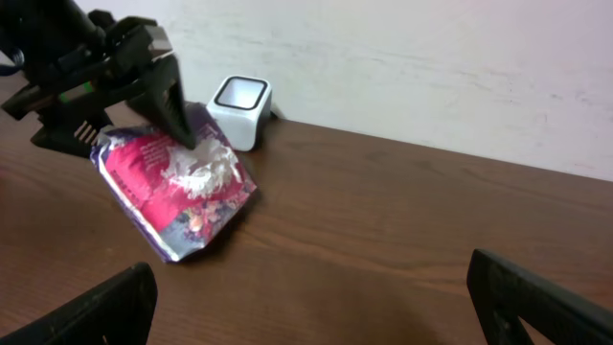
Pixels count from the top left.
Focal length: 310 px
Query: How far from the tips of my gripper is the bag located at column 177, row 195?
Result: ~21.1 centimeters
Query: Tell me whether the jaws would still fall short of the scanner once pushed 80 centimeters along their axis. Answer yes or no.
Result: No
Query: Does the scanner appear on the left or right relative to the tool tip?
Result: Left
